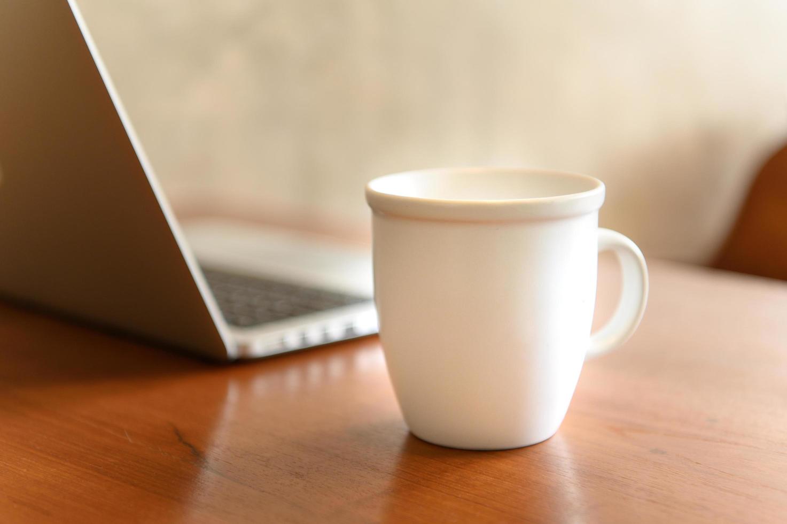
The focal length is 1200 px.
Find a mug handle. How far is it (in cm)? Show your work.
Pixel: (628, 294)
Opposite edges: (614, 347), (628, 239)
Apparent size = √((628 − 614)² + (347 − 239)²) = 109 px
Actual size ≈ 4.6 cm
Distance from the camera = focal length × actual size / apparent size = 1200 × 4.6 / 109 = 50.6 cm
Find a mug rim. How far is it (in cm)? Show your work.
Pixel: (485, 205)
Opposite edges: (367, 200), (604, 198)
Apparent size = √((604 − 367)² + (200 − 198)²) = 237 px
Actual size ≈ 8.7 cm
Distance from the camera = focal length × actual size / apparent size = 1200 × 8.7 / 237 = 44.1 cm
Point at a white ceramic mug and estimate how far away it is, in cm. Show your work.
Pixel: (493, 298)
Opposite edges: (484, 447), (500, 170)
Apparent size = √((500 − 484)² + (447 − 170)²) = 277 px
Actual size ≈ 10.6 cm
Distance from the camera = focal length × actual size / apparent size = 1200 × 10.6 / 277 = 45.9 cm
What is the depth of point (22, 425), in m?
0.507
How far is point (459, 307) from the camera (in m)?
0.453
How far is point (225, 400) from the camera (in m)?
0.538
